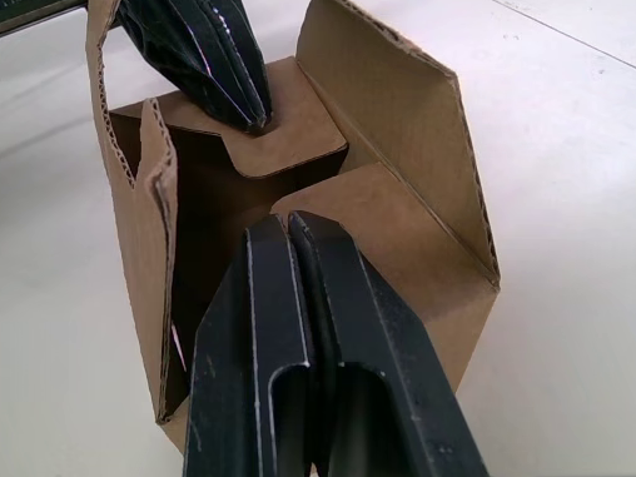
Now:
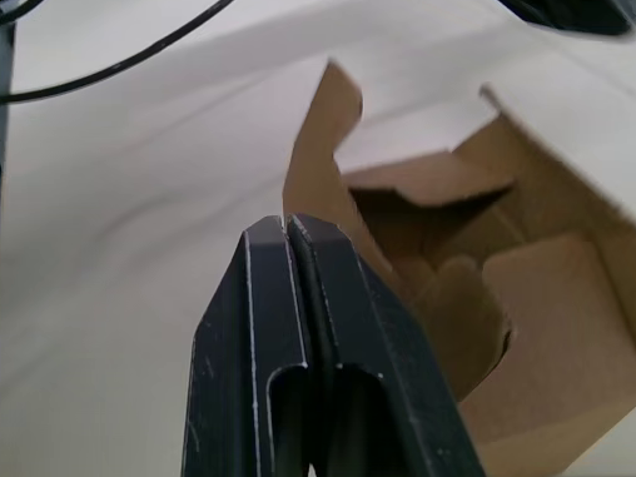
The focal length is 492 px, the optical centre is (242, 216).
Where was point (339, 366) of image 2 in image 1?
on the gripper
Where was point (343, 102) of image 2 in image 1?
moved
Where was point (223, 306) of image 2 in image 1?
on the gripper
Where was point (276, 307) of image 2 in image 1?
on the gripper
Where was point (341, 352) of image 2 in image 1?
on the gripper
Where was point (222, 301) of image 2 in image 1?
on the gripper
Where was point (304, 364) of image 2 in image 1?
on the gripper
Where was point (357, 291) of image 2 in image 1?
on the gripper
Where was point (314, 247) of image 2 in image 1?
on the gripper
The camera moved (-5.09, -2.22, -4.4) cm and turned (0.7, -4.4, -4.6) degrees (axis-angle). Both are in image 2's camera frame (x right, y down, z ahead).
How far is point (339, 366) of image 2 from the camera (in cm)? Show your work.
Match in image 1: it moves with the camera, so can't triangulate
Depth by eye ≈ 5.9 cm
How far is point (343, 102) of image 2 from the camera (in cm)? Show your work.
Match in image 1: it moved, so can't triangulate
Depth by eye ≈ 11.9 cm
